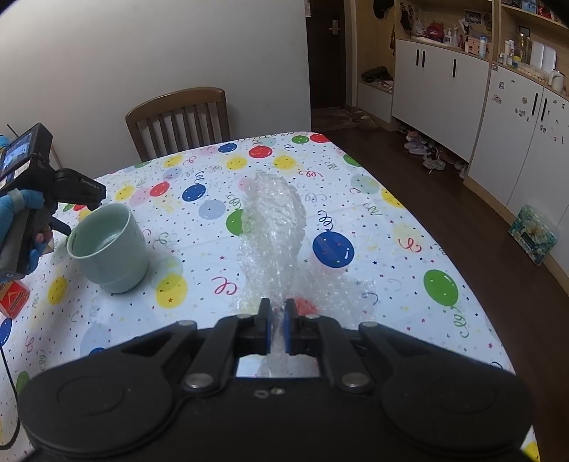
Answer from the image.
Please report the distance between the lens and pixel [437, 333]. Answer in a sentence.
Measured from the camera, pixel [437, 333] is 20.4 centimeters away.
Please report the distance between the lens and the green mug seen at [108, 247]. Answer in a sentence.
Measured from the camera, the green mug seen at [108, 247] is 21.6 centimeters away.
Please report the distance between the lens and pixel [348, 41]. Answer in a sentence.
Measured from the camera, pixel [348, 41] is 222.4 centimeters away.
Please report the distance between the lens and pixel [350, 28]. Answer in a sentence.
Measured from the camera, pixel [350, 28] is 208.9 centimeters away.
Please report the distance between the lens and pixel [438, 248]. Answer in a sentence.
Measured from the camera, pixel [438, 248] is 27.7 centimeters away.
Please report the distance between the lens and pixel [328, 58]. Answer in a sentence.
Measured from the camera, pixel [328, 58] is 235.5 centimeters away.
